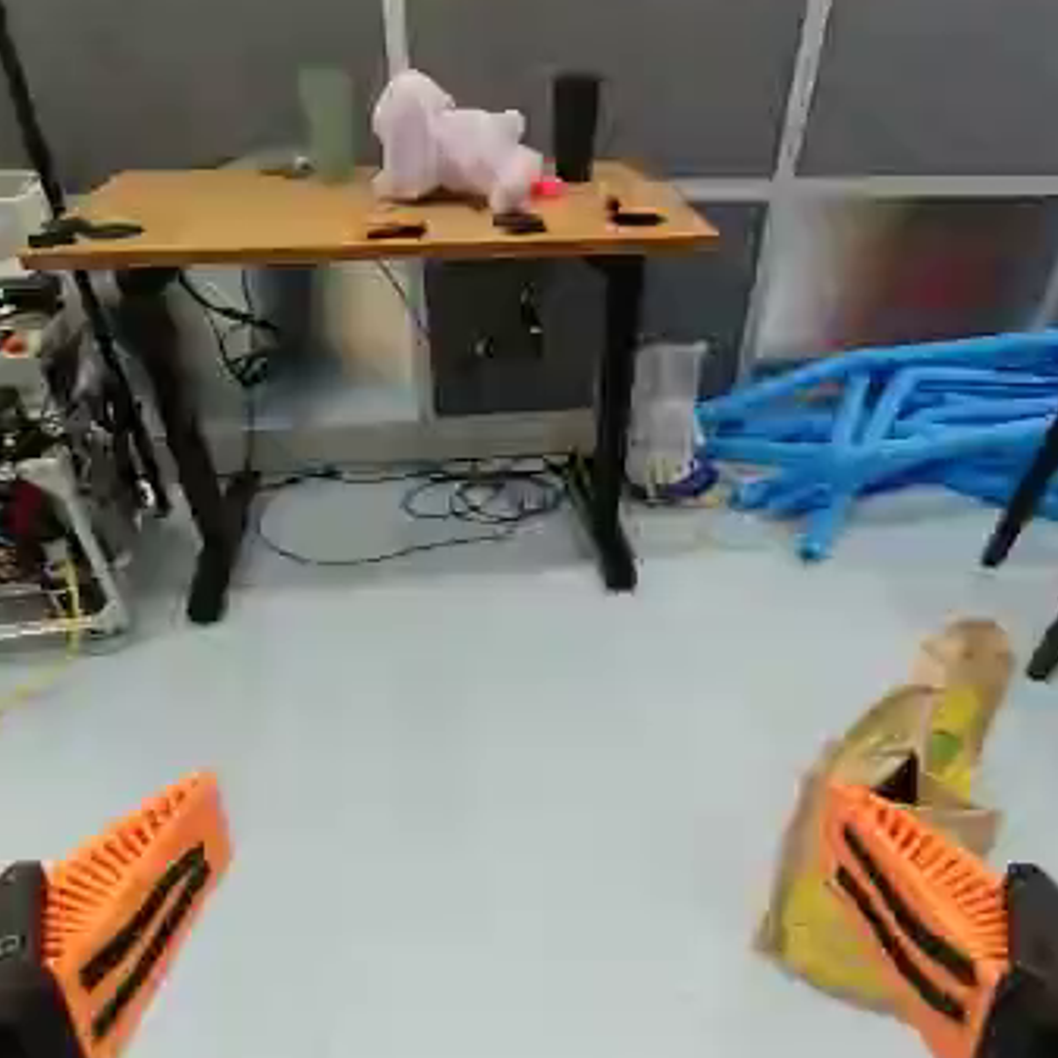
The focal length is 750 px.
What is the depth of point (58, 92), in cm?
147.7
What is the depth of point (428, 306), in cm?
179.7
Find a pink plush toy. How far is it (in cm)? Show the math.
Position in the image: (441, 145)
Endpoints: (375, 131), (534, 151)
Size in pixels = sqrt((534 - 375)**2 + (151 - 131)**2) = 160 px
True size ~ 27.1 cm
Depth = focal length * true size / size in pixels = 750 * 27.1 / 160 = 127.0 cm
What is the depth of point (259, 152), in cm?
159.0
